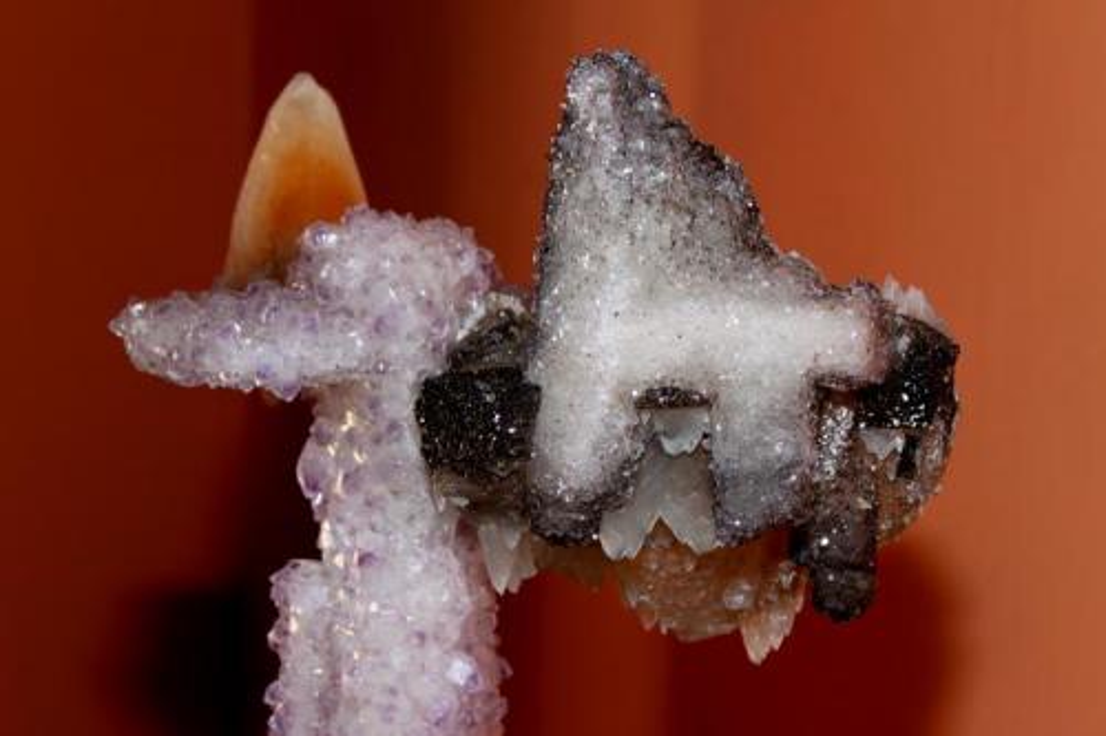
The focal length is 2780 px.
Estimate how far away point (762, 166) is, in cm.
31.8
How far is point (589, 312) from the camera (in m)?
0.220
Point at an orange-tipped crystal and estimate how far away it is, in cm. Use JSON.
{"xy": [290, 182], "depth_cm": 30.4}
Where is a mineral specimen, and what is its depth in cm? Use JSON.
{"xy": [558, 412], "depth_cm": 22.0}
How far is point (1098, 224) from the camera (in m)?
0.258
